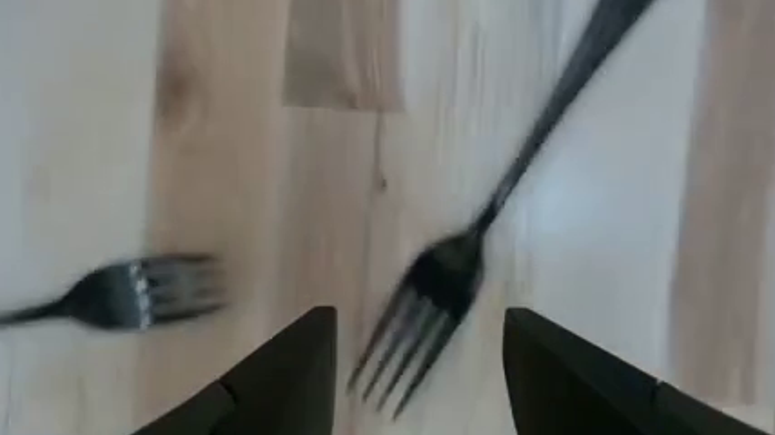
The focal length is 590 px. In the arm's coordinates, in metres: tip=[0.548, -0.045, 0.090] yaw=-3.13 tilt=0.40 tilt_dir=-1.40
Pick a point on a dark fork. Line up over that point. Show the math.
Dark fork: at (449, 272)
Going straight down, the gripper lands at: (414, 298)
Offset right in the picture ≈ 0.012 m
Offset up in the picture ≈ 0.009 m
Picture right, in the arm's axes = (cos(yaw), sin(yaw)) = (cos(-3.13), sin(-3.13)) = (-1.000, -0.012)
Picture up, in the arm's axes = (-sin(yaw), cos(yaw)) = (0.012, -1.000)
Move = offset right · picture right + offset up · picture up = 0.012 · (-1.000, -0.012) + 0.009 · (0.012, -1.000) = (-0.012, -0.009) m
New position = tip + move = (0.548, -0.045) + (-0.012, -0.009) = (0.536, -0.054) m
Length of the move = √((-0.012)² + (-0.009)²) = 0.015 m
Already lined up (within 0.02 m)? 0.015 < 0.02, so yes
